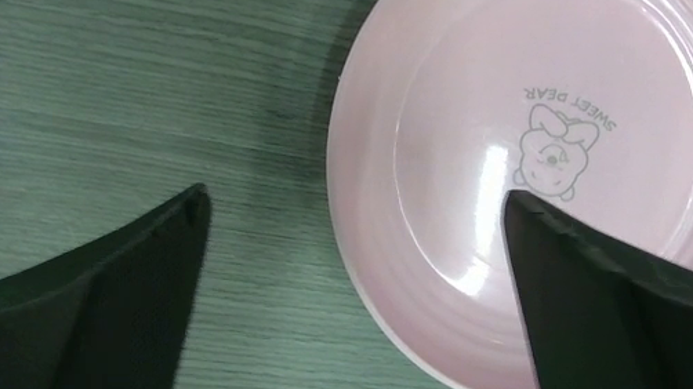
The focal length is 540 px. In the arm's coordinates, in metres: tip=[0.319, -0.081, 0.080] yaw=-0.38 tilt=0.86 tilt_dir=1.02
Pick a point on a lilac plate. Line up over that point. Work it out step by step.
Lilac plate: at (576, 51)
Where the gripper would land: (336, 180)
Error right in the image ~ 0.100 m
Error up in the image ~ 0.050 m
Image right, in the arm's axes = (cos(yaw), sin(yaw)) = (cos(-0.38), sin(-0.38)) = (0.929, -0.371)
Image up, in the arm's axes = (-sin(yaw), cos(yaw)) = (0.371, 0.929)
Move = error right * image right + error up * image up = 0.100 * (0.929, -0.371) + 0.050 * (0.371, 0.929) = (0.111, 0.009) m
Target = tip + move = (0.319, -0.081) + (0.111, 0.009) = (0.430, -0.072) m
Length of the move = sqrt(0.111**2 + 0.009**2) = 0.111 m
Lined up before moving (within 0.02 m)? 0.111 >= 0.02, so no
